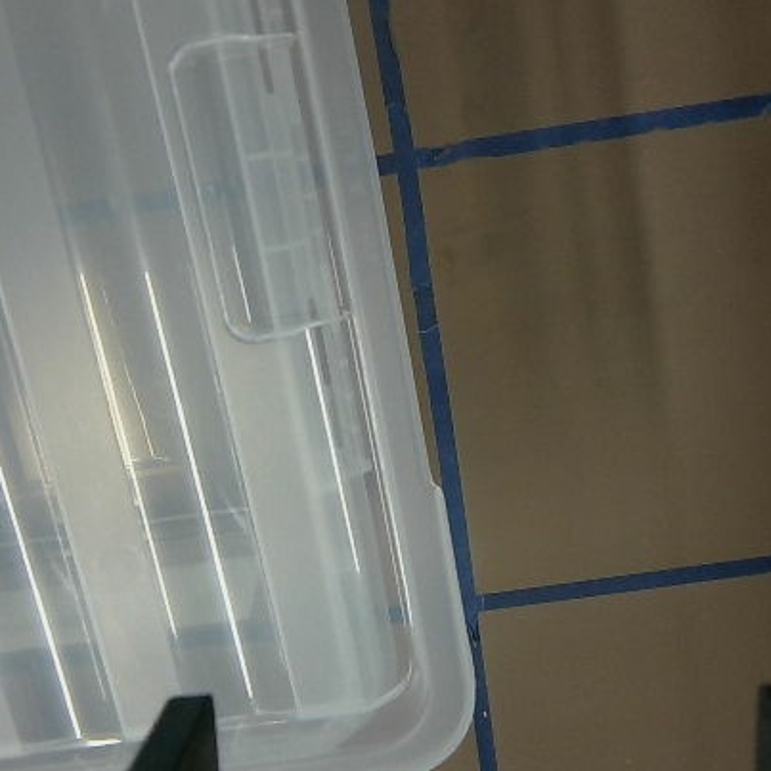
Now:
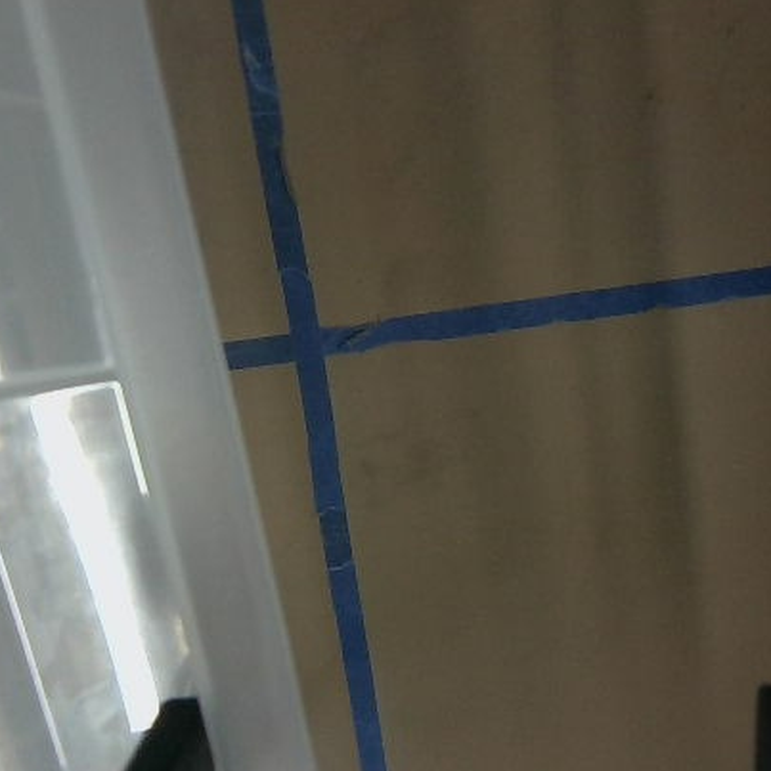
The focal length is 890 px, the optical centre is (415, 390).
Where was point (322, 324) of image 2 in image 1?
[416, 145]
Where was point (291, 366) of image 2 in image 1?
[394, 176]
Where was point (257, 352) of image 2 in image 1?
hidden
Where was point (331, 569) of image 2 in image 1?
[421, 332]
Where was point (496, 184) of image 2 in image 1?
[538, 40]
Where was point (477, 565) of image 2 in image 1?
[527, 329]
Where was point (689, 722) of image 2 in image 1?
[690, 458]
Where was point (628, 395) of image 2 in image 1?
[636, 196]
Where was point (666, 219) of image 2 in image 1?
[660, 63]
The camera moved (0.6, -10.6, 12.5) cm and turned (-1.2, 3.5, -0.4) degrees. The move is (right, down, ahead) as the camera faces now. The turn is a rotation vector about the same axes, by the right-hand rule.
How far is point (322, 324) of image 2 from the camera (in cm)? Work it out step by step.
Match in image 1: (416, 145)
Lens distortion: small
With the camera's turn undone = (416, 145) rotated by (1.2, -3.5, 0.4) degrees = (363, 124)
Parallax in y = 124 - 324 = -200 px
Pixels from centre = 124 - 390 = -266 px
Depth = (focal length * move down - pixels from centre * move ahead) / parallax = (890 * (-10.6) - (-266) * 12.5) / (-200) = (-9434 - (-3325)) / (-200) = -6109 / (-200) = 30.5 cm
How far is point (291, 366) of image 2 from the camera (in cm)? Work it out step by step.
Match in image 1: (394, 176)
Lens distortion: small
With the camera's turn undone = (394, 176) rotated by (1.2, -3.5, 0.4) degrees = (341, 155)
Parallax in y = 155 - 366 = -211 px
Pixels from centre = 155 - 390 = -235 px
Depth = (focal length * move down - pixels from centre * move ahead) / parallax = (890 * (-10.6) - (-235) * 12.5) / (-211) = (-9434 - (-2937.5)) / (-211) = -6496.5 / (-211) = 30.8 cm
